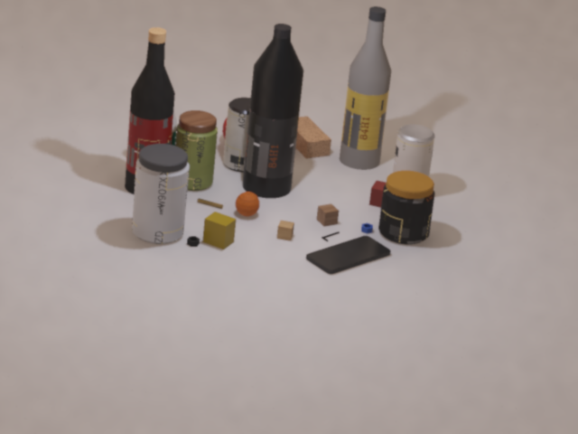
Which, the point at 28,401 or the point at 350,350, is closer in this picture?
the point at 28,401

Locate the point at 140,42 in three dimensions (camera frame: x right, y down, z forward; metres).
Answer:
(-0.299, -0.350, 4.592)

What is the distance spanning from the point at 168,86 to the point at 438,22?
106.2cm

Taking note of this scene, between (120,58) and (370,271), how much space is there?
36.09 inches

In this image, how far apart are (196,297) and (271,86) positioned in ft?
1.454

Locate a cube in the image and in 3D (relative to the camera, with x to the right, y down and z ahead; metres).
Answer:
(327,214), at (0.067, -0.004, 3.960)

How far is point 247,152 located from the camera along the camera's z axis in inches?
158.81

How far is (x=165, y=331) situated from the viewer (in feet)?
11.835

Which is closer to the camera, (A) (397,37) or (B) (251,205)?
(B) (251,205)

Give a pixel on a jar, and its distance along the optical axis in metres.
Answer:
(198, 146), 3.996 metres

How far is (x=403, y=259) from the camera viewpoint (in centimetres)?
389.3

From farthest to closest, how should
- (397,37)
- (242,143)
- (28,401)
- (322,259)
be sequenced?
(397,37)
(242,143)
(322,259)
(28,401)

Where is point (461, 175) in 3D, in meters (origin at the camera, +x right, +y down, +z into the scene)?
(0.316, -0.076, 4.196)

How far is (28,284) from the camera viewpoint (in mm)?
3697

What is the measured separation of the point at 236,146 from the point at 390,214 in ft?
1.137

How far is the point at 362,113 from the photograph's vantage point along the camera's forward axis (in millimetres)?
4127

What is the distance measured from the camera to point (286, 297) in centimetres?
373.7

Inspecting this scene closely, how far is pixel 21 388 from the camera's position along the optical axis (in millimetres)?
3421

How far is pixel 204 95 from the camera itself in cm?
440.0
